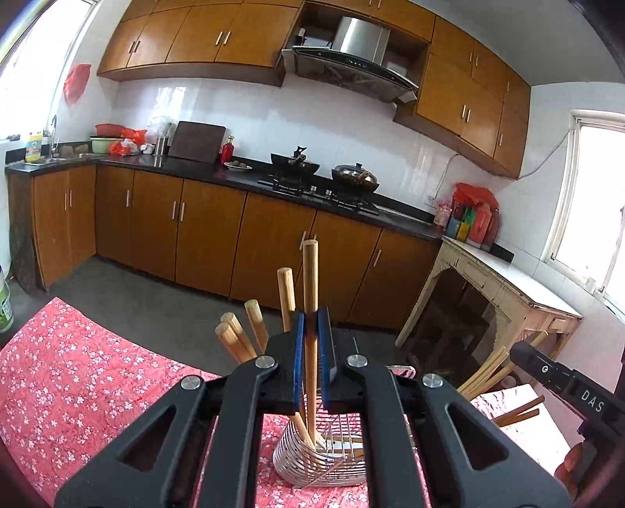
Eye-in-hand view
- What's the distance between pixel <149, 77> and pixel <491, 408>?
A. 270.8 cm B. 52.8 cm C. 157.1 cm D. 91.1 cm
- A.
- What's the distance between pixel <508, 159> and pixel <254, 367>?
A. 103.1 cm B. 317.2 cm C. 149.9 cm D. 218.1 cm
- D.
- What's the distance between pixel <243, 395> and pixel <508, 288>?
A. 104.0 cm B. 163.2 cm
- A.
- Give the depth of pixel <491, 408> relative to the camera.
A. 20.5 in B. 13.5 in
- B.
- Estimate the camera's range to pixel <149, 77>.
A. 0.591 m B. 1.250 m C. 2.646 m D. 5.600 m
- B.
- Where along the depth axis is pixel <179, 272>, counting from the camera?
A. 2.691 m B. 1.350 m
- B.
